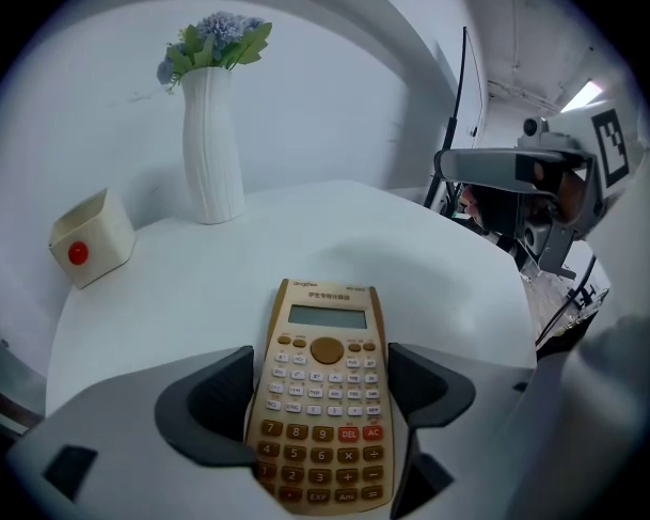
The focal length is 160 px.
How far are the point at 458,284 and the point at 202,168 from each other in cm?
39.1

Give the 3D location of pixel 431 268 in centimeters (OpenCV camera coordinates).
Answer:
(14.5, 1.1, 19.7)

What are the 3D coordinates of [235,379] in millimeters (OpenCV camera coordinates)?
(-40, 54, 56)

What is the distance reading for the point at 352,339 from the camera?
0.293 ft

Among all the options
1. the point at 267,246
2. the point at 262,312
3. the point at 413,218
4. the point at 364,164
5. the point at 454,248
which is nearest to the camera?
the point at 262,312

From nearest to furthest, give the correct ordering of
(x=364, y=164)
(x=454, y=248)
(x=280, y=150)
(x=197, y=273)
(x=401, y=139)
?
(x=197, y=273), (x=454, y=248), (x=280, y=150), (x=364, y=164), (x=401, y=139)

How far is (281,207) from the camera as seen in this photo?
1.011 feet

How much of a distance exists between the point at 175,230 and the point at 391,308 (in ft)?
1.16

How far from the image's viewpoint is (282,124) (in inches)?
15.90

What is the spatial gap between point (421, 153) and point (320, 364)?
156.2 cm

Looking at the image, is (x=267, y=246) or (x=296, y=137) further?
(x=296, y=137)

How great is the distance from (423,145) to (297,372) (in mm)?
1593

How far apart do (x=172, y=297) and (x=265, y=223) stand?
6.74 inches

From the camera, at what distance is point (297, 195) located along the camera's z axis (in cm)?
37.6

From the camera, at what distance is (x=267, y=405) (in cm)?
5.5

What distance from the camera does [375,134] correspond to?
672 millimetres

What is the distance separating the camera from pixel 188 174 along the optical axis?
0.606 ft

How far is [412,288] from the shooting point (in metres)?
0.16

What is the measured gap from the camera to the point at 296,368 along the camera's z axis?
0.249 feet

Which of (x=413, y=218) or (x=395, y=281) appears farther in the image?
(x=413, y=218)

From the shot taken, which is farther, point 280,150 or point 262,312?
point 280,150

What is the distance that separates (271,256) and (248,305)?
0.237ft

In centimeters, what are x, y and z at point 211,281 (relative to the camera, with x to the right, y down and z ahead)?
(-12.1, 2.2, 14.9)
